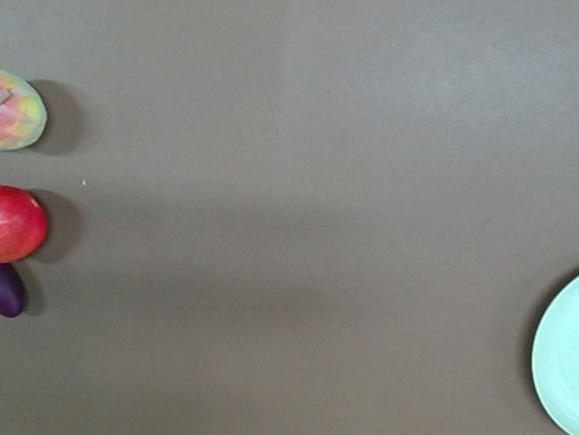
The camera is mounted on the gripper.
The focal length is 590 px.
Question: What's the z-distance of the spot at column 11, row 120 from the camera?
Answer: The distance between the lens and the spot at column 11, row 120 is 0.615 m.

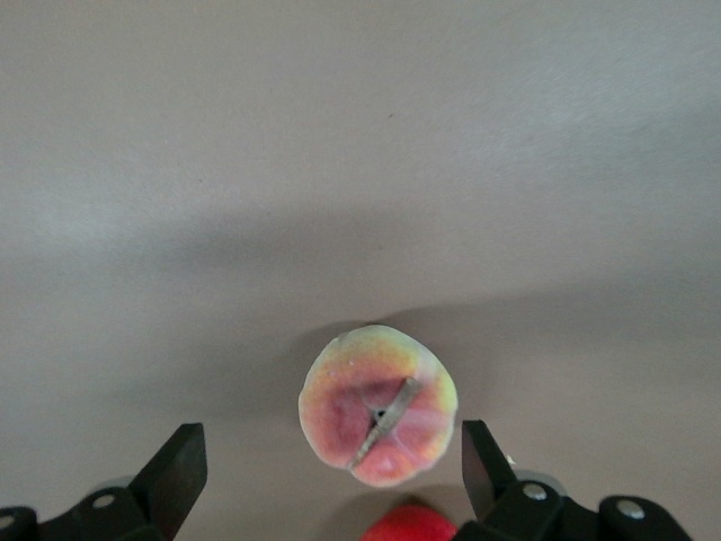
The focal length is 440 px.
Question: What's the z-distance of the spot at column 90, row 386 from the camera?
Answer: The distance between the lens and the spot at column 90, row 386 is 0.284 m.

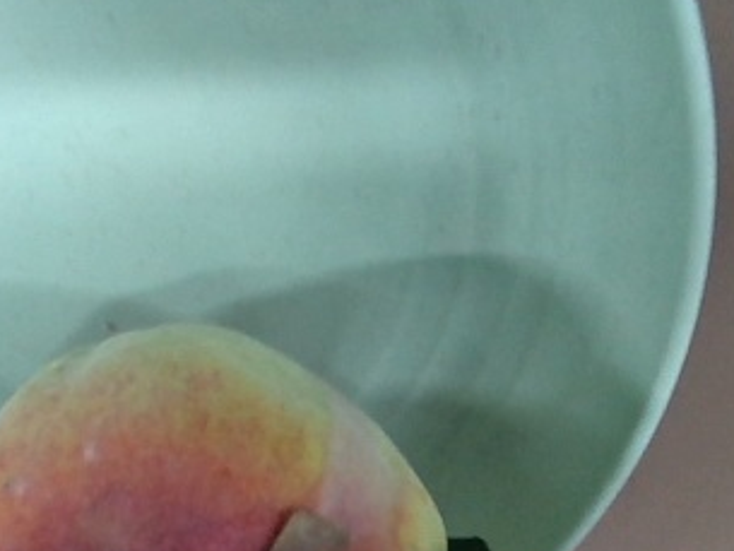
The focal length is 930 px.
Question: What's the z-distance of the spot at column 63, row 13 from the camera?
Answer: The distance between the lens and the spot at column 63, row 13 is 0.149 m.

